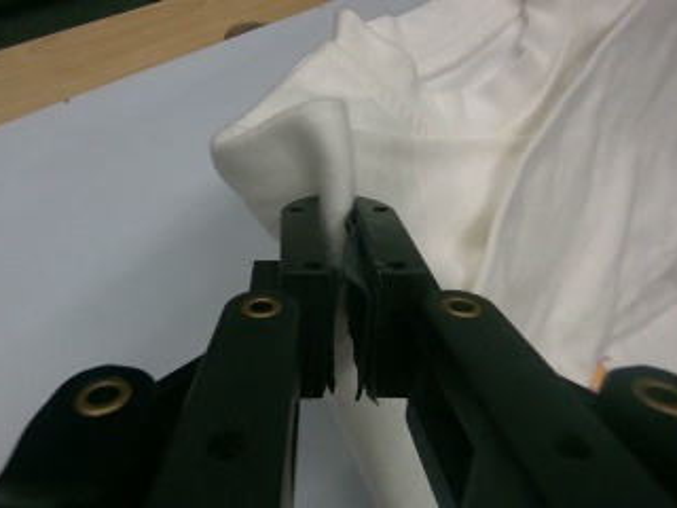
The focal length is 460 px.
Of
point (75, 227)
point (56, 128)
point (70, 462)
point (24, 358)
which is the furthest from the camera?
point (56, 128)

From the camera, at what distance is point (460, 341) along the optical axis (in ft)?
0.227

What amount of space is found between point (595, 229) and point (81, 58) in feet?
1.055

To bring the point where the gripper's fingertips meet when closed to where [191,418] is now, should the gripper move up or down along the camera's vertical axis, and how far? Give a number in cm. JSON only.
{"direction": "down", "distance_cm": 2.4}

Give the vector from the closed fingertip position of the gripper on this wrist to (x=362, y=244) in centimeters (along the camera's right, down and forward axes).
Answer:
(0.9, 0.3, -1.1)

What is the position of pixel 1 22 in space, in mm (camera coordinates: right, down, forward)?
(-1062, -731, 1351)

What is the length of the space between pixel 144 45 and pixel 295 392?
0.331 m

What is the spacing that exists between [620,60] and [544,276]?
0.324 ft

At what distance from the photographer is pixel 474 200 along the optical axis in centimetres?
16.4

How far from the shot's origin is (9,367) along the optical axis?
0.162 m

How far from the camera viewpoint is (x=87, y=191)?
0.214m

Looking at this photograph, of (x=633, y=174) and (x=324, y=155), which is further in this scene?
(x=633, y=174)

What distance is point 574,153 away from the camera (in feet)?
0.622

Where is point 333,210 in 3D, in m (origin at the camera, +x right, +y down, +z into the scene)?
(-0.002, -0.011, 0.116)

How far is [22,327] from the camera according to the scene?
0.171m

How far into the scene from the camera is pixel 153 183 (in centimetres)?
22.3

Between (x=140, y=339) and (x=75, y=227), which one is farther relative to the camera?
(x=75, y=227)

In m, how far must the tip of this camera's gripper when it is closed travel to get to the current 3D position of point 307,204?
0.015

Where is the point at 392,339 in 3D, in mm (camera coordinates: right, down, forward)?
(10, 16, 85)

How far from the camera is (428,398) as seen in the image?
0.079m

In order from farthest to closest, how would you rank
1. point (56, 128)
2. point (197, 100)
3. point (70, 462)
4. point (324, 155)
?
1. point (197, 100)
2. point (56, 128)
3. point (324, 155)
4. point (70, 462)

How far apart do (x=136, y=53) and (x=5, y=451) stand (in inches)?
10.43

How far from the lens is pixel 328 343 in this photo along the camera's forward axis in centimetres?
8.5

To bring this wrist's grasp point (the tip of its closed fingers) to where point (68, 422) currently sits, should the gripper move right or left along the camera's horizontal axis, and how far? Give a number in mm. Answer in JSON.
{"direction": "left", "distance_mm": 29}

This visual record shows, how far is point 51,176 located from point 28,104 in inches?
3.40

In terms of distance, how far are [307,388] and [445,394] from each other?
0.027m
